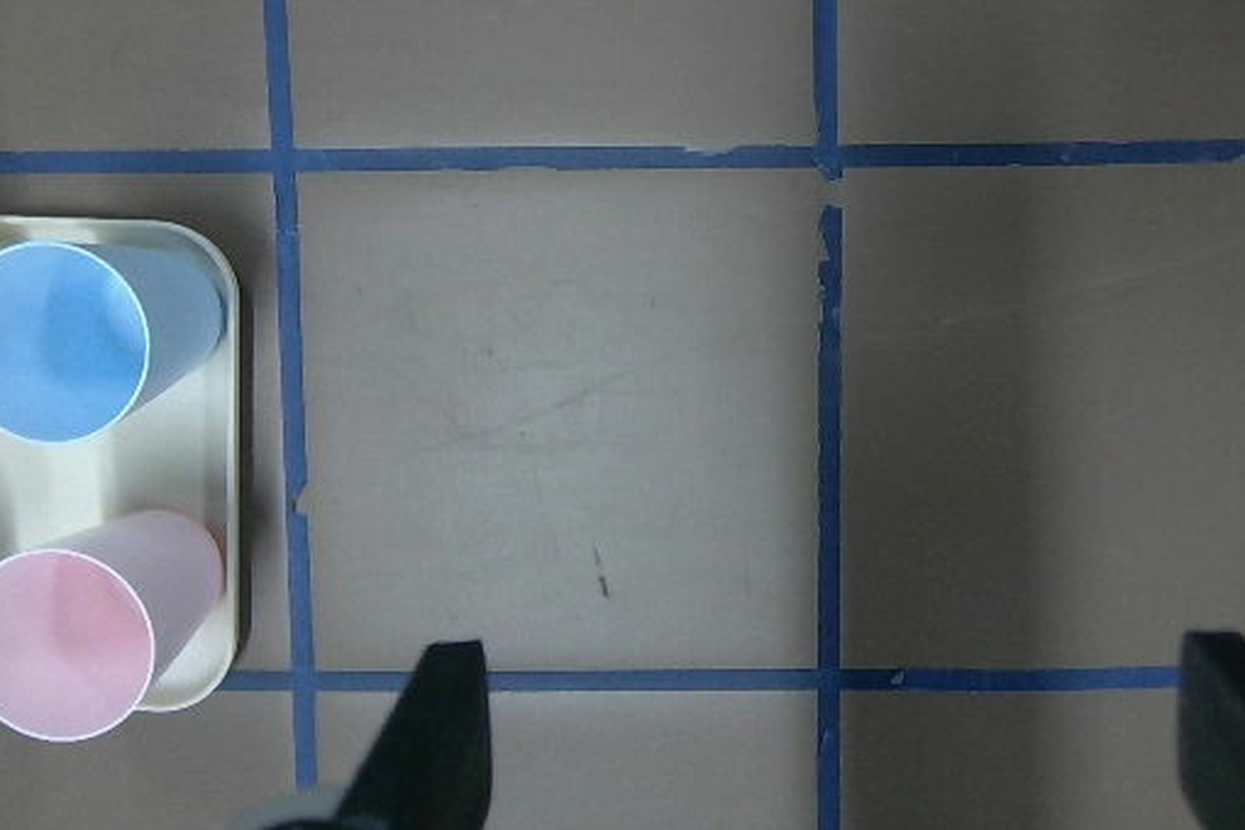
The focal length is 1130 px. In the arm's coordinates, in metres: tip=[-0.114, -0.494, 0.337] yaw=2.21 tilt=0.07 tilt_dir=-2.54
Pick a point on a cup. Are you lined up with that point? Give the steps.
Cup: at (74, 626)
Spot straight below the gripper: (772, 346)
Error right in the picture ≈ -0.298 m
Error up in the picture ≈ -0.110 m
Picture right, in the arm's axes = (cos(yaw), sin(yaw)) = (cos(2.21), sin(2.21)) = (-0.597, 0.803)
Picture up, in the arm's axes = (-sin(yaw), cos(yaw)) = (-0.803, -0.597)
Move = error right × picture right + error up × picture up = -0.298 × (-0.597, 0.803) + (-0.110) × (-0.803, -0.597) = (0.266, -0.174) m
Target = tip + move = (-0.114, -0.494) + (0.266, -0.174) = (0.152, -0.668) m
Length of the move = √(0.266² + (-0.174)²) = 0.318 m
Lined up (within 0.02 m)? 0.318 ≥ 0.02, so no
